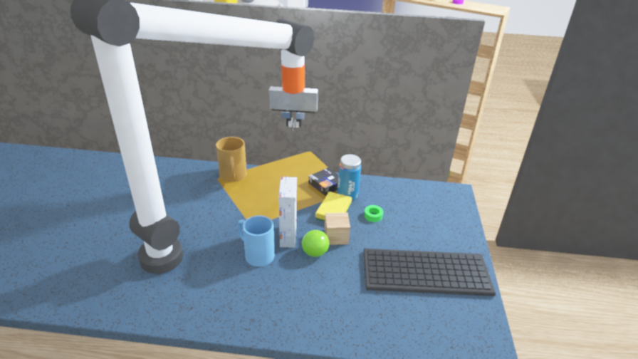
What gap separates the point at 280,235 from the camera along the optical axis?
46.52 inches

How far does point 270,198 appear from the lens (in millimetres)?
1371

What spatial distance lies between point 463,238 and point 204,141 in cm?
112.3

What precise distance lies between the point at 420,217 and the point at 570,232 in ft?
4.671

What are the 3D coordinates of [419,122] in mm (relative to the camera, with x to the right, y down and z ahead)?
(375, -212, 1757)

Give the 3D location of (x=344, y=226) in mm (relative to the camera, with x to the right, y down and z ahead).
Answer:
(66, 119, 1192)

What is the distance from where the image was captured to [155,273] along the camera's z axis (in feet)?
3.648

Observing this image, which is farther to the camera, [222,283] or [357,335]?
[222,283]

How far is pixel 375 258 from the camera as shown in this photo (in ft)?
3.817

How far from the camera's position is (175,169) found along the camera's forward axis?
147.8 cm

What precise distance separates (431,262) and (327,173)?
43.7 cm

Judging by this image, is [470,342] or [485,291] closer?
[470,342]

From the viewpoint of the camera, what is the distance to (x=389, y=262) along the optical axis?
3.776 feet

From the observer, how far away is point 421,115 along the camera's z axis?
1.738 metres

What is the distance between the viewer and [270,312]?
1037mm

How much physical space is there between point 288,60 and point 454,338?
783 mm

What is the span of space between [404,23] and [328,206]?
0.690 meters

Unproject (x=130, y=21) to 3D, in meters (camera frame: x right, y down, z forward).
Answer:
(-0.325, -0.273, 0.807)

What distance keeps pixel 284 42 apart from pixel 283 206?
40.8 centimetres

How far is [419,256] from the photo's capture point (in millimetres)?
1172
